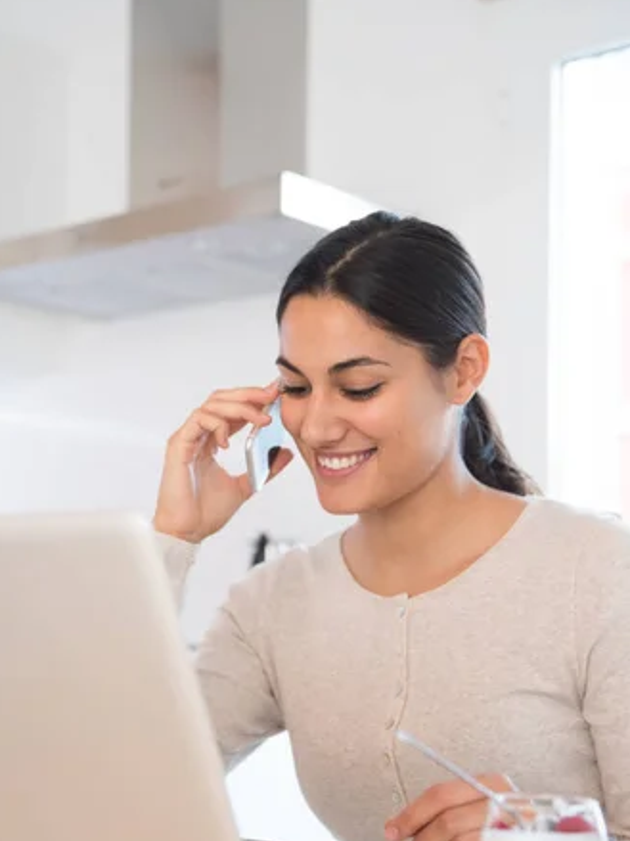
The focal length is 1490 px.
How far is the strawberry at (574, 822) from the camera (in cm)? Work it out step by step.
Edge pixels: (553, 826), (593, 826)
Actual span ≈ 2.5 cm
Span in pixels = 593 − 553 = 40 px
Depth = focal length × actual span / span in pixels = 1490 × 2.5 / 40 = 93.1 cm
